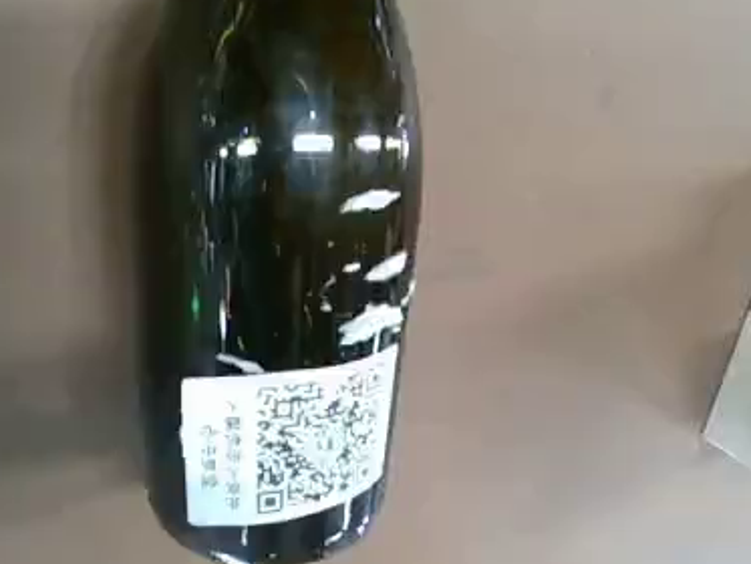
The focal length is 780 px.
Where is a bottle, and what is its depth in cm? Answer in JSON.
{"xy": [278, 208], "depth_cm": 19.6}
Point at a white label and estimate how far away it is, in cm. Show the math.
Position in the image: (282, 446)
Opposite edges: (184, 458), (387, 425)
Size in the image = sqrt((387 - 184)**2 + (458 - 425)**2) = 206 px
True size ~ 6.3 cm
Distance from the camera = focal length * true size / size in the image = 780 * 6.3 / 206 = 23.9 cm
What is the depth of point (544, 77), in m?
0.316
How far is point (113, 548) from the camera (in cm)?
31.9
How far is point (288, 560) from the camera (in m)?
0.250
